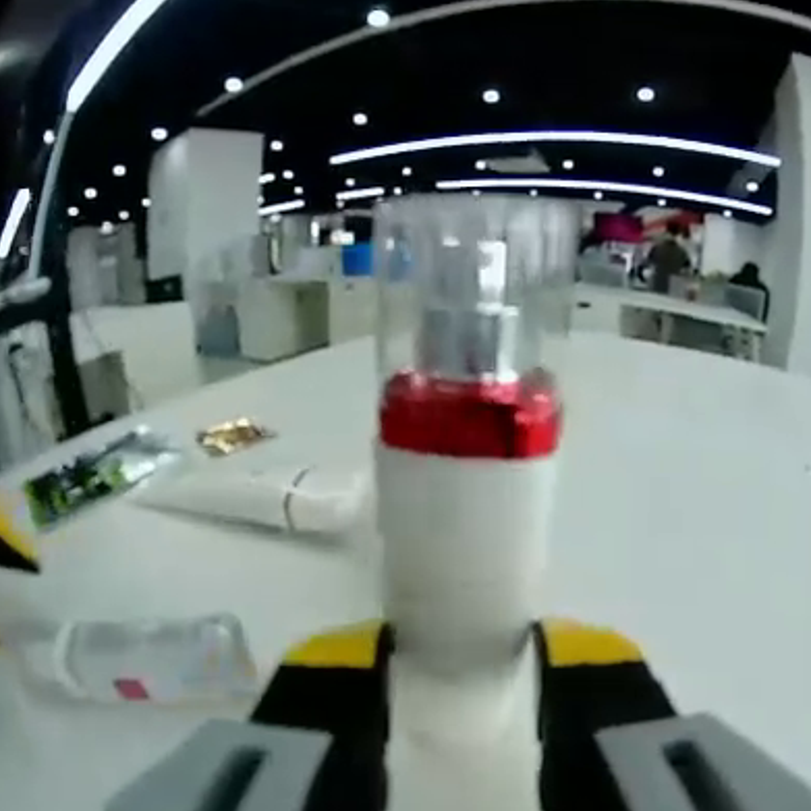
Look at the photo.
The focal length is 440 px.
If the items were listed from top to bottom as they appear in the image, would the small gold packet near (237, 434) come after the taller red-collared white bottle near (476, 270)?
yes
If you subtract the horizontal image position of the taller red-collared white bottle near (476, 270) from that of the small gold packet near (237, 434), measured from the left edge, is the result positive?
no
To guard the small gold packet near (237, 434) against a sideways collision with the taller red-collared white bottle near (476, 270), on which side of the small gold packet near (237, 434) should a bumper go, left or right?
right
